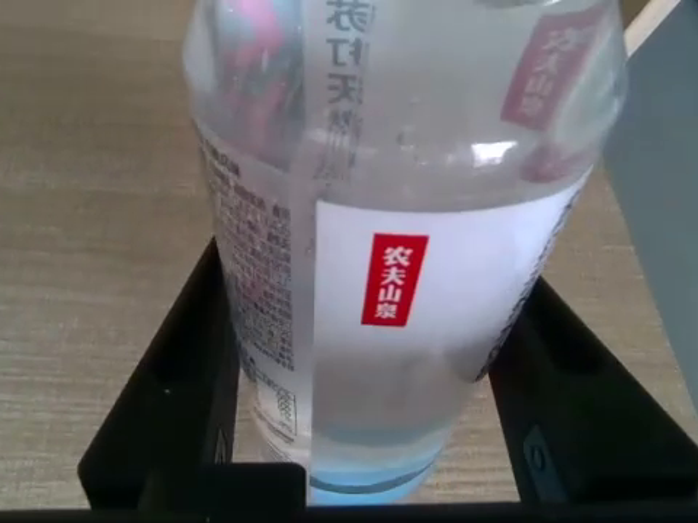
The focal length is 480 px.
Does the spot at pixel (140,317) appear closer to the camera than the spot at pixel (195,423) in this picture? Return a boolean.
False
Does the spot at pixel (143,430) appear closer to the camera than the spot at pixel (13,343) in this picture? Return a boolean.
True
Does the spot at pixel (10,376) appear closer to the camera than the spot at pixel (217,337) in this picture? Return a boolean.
False
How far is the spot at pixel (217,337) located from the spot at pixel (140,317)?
About 12 cm
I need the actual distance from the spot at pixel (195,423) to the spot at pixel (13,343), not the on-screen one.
About 15 cm
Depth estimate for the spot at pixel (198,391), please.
About 8 cm
